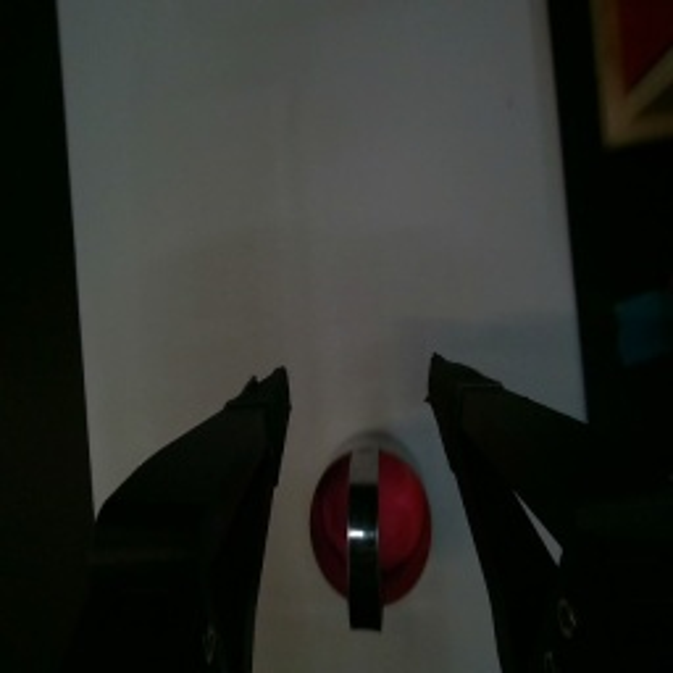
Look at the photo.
Question: does the point at x=579, y=211 sit further than 8.3cm away from the lens
Answer: yes

Question: How far is the point at x=245, y=190 from me, looking through this camera? Give it in cm. Tell me briefly.
Answer: Somewhere near 18.9cm.

Question: What distance separates the point at x=453, y=203 from the point at x=485, y=166? Give it in cm. Tell me briefly.
Answer: 1.7cm

Question: how far apart the point at x=245, y=190 and the point at x=151, y=156
Give it in cm. Tell me briefly.
Answer: ~4.9cm

Question: I'd like to know the distance between the point at x=32, y=374 and the point at x=513, y=458. Give it in cm. Answer in a sentence.
Answer: That's roughly 22.2cm.

